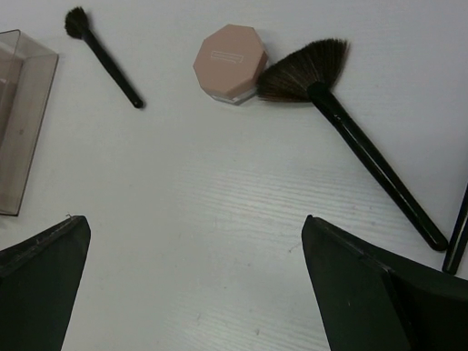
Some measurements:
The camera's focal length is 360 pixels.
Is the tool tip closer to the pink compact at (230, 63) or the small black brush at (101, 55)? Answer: the pink compact
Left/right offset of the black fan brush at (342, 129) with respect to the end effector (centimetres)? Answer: right by 11.2 centimetres
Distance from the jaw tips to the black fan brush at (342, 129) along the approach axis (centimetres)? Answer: 12.1 centimetres
